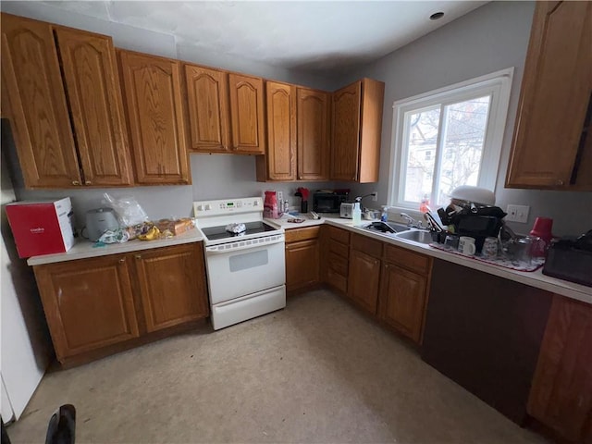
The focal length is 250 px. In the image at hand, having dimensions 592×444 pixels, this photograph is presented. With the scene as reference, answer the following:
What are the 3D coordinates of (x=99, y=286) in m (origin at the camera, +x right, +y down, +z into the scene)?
(-1.41, 0.46, 1.80)

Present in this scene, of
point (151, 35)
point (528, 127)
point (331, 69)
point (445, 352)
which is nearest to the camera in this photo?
point (528, 127)

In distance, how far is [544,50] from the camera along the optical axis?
135 centimetres

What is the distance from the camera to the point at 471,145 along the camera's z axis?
80.1 inches

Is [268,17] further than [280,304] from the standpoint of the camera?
No

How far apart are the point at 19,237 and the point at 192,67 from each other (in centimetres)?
172

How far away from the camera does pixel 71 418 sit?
668 millimetres

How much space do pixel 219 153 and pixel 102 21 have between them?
1.24 meters

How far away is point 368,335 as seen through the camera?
217 cm

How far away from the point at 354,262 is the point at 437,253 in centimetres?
85

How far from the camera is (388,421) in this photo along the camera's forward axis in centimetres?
146

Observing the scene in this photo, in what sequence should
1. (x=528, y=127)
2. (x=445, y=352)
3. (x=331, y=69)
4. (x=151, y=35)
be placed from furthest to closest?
1. (x=331, y=69)
2. (x=151, y=35)
3. (x=445, y=352)
4. (x=528, y=127)

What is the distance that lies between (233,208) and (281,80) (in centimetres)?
156

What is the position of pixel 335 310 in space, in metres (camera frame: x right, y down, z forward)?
(0.40, 0.89, 2.53)

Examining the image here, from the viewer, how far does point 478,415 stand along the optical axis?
1476 millimetres

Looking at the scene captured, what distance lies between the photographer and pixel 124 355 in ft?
6.44

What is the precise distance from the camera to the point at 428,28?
2.06 metres

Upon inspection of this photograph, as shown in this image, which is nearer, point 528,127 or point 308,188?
point 528,127

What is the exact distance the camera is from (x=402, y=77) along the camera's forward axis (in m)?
2.42

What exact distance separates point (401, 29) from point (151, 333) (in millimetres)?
3271

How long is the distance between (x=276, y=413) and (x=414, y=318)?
1.18 metres

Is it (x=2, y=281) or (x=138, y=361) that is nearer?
(x=2, y=281)

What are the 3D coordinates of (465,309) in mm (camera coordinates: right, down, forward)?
(1073, 553, 1582)
